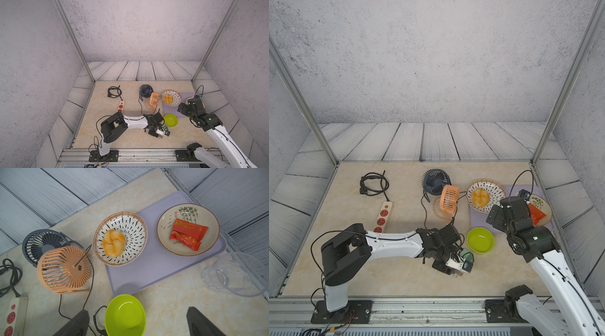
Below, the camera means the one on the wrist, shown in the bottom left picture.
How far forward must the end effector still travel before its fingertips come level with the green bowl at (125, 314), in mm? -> About 119 mm
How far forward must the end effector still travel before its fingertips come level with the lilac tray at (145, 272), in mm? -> About 196 mm
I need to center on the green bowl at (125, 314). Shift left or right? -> Left
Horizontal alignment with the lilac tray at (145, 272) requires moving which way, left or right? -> Right
